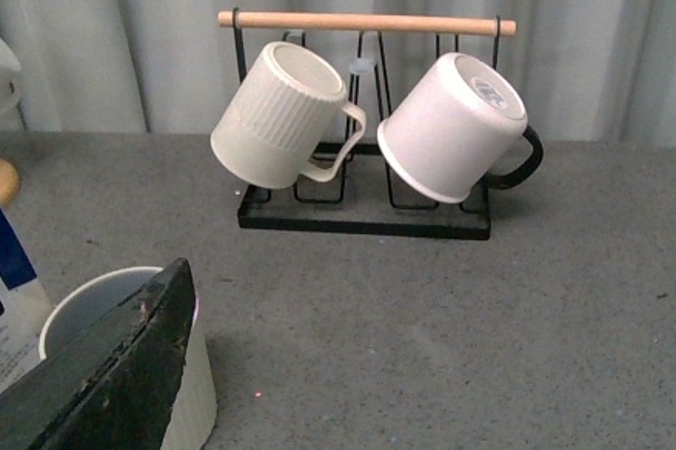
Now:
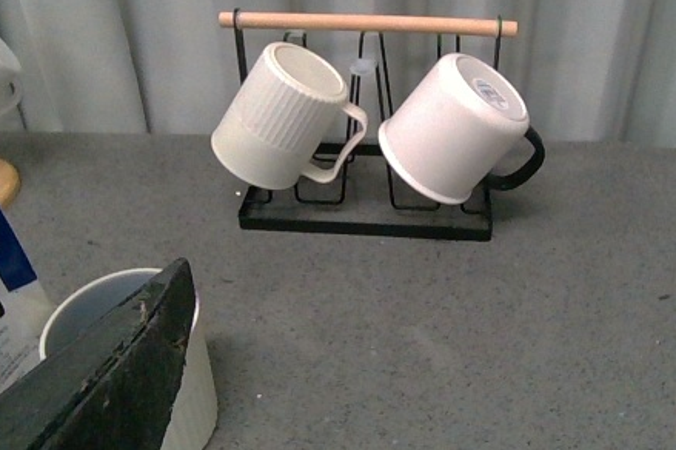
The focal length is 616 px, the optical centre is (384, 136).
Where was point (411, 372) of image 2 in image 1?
[410, 370]
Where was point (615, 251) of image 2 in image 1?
[613, 250]
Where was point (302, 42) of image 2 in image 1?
[301, 41]
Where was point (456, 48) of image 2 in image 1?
[455, 47]
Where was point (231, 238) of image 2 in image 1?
[230, 237]
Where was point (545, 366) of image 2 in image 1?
[544, 364]
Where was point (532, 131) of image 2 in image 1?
[530, 130]
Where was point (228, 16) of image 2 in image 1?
[227, 15]
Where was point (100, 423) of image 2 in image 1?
on the gripper
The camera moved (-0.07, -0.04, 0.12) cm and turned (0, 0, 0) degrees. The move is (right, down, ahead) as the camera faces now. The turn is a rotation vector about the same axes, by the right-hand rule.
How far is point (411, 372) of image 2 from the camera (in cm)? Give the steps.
In image 1: (410, 370)
Lens distortion: small
Corrected for the turn = (410, 370) rotated by (0, 0, 0) degrees = (410, 370)
Shift in y = 370 − 372 = -2 px, too small to triangulate
Depth ≈ 41.8 cm
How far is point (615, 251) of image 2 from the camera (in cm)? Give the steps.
In image 1: (613, 250)
Lens distortion: small
Corrected for the turn = (613, 250) rotated by (0, 0, 0) degrees = (613, 250)
Shift in x = 613 − 615 = -2 px, too small to triangulate
Depth ≈ 52.6 cm
